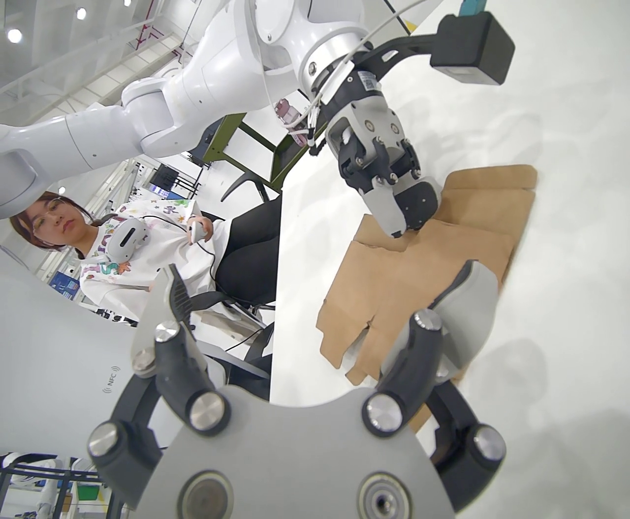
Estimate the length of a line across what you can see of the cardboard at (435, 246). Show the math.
Actual size: about 26.4 cm
Endpoints: (323, 333), (535, 171)
Size in pixels = sqrt((535 - 323)^2 + (333 - 171)^2) = 267 px
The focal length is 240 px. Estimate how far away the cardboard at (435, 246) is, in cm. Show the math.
Depth = focal length * actual size / size in pixels = 240 * 26.4 / 267 = 23.7 cm
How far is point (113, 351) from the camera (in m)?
0.35
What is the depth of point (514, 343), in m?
0.15
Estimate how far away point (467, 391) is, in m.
0.16
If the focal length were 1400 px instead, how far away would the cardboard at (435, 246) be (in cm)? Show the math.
Depth = focal length * actual size / size in pixels = 1400 * 26.4 / 267 = 138.4 cm
